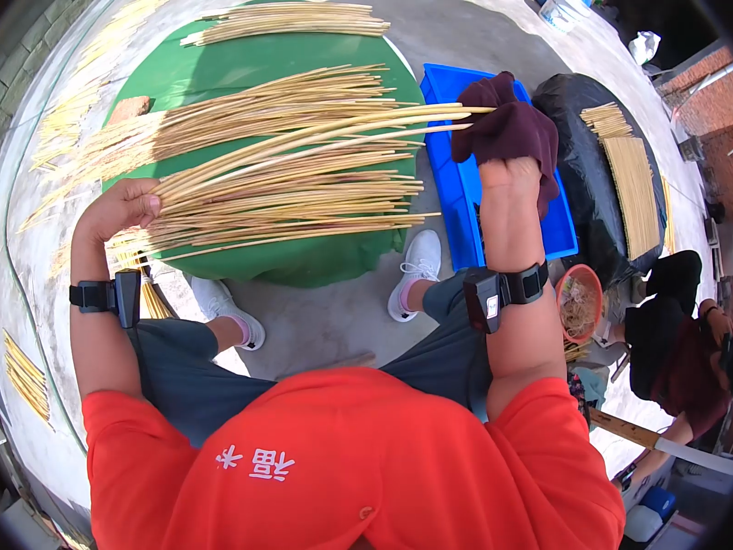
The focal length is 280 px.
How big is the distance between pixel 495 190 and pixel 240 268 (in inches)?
19.41

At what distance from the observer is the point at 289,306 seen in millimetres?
734

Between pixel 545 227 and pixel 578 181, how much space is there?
0.684 ft

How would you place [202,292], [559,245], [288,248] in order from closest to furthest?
[288,248] < [202,292] < [559,245]

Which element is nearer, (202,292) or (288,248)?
(288,248)

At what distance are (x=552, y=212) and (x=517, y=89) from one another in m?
0.46

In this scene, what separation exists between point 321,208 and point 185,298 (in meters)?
0.49

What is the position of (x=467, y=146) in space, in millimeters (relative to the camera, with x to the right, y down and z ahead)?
(112, -141, 274)

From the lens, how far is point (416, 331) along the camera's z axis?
0.77 metres

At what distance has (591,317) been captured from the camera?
2.573ft

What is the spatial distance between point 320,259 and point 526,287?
0.47 m

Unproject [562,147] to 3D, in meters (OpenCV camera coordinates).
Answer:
(0.653, -0.416, 0.695)

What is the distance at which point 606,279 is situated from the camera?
818 millimetres

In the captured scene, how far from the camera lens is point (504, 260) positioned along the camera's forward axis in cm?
25.8

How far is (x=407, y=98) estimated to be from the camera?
0.60 metres

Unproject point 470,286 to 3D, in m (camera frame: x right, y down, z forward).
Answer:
(0.096, 0.011, 0.248)

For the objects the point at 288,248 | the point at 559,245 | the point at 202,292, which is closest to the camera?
the point at 288,248

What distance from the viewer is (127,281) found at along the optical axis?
0.23m

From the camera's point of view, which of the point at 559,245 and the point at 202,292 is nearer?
the point at 202,292

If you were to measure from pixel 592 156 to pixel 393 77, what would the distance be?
713 mm

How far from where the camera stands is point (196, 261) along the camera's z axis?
0.51 meters

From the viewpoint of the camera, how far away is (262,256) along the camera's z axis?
21.11 inches
